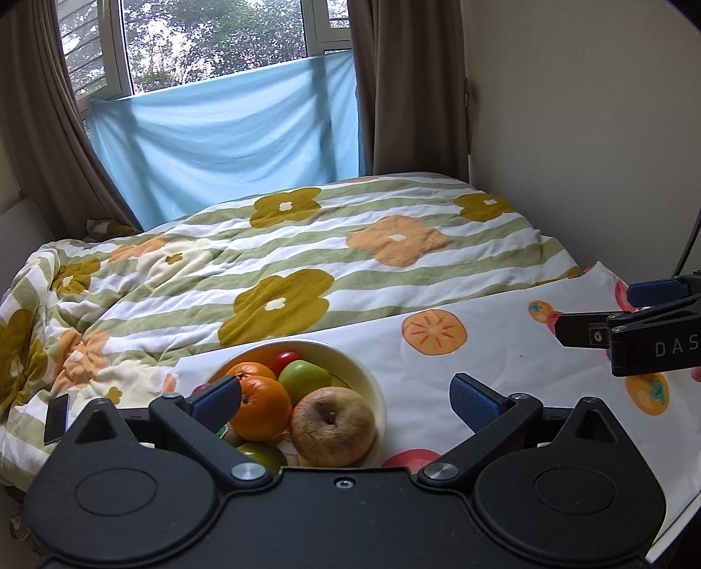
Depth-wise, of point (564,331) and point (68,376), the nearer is point (564,331).
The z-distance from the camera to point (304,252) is 916 mm.
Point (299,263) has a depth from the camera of 875 mm.
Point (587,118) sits 688 mm from the camera.
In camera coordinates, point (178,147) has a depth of 1277 mm.
